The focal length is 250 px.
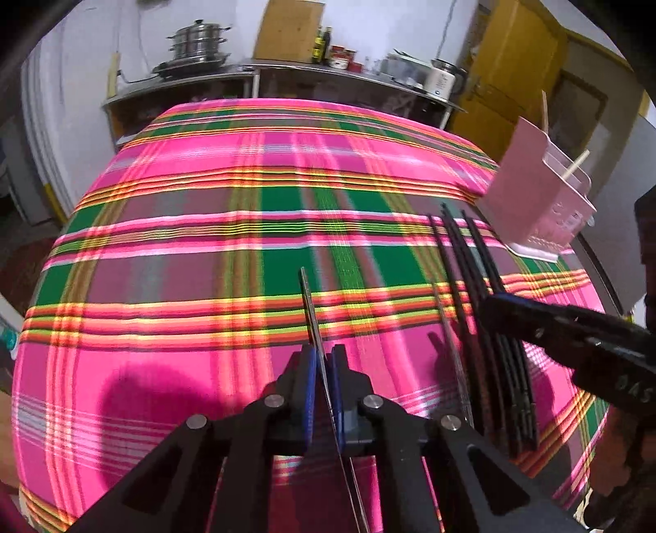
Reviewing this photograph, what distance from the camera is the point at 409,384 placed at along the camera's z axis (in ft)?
0.422

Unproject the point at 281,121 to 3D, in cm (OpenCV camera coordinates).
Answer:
(-6.6, -24.7, 31.3)

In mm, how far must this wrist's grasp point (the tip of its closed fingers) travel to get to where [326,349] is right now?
2

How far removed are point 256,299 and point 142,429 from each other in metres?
0.099

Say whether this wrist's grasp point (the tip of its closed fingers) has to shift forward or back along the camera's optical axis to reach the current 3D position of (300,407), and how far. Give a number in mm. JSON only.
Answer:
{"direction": "back", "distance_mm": 53}

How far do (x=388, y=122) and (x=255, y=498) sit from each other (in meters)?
0.559

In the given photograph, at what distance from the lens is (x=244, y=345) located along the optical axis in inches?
4.94

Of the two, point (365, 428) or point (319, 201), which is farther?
point (319, 201)

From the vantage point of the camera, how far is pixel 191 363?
0.113 meters

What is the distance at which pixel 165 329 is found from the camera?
4.70 inches

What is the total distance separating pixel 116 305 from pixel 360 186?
0.228 metres

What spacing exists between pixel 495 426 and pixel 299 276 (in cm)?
16.4

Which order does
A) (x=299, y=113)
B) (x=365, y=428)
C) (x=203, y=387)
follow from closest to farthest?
(x=365, y=428), (x=203, y=387), (x=299, y=113)

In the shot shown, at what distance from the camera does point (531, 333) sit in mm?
91

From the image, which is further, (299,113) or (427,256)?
(299,113)

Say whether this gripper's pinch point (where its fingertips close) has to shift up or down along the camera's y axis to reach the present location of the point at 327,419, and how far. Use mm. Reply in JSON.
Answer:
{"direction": "down", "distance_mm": 30}

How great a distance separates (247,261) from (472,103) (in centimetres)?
167.5

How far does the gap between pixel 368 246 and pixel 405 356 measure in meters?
0.085

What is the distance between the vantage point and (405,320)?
0.500 ft

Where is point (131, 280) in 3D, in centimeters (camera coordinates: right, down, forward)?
(-12.6, -0.4, 12.9)

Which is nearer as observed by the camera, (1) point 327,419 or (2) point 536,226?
(1) point 327,419

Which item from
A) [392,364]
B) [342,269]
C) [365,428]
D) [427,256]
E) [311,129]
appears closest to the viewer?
[365,428]

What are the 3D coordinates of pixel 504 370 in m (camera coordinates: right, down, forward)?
(0.127, 0.059, 0.138)

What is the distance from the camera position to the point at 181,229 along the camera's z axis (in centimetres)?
16.0

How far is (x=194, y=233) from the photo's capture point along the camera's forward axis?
160 mm

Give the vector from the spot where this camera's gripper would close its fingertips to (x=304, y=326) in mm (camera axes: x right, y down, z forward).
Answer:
(-11, -13, 8)

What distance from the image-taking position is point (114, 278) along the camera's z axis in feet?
0.414
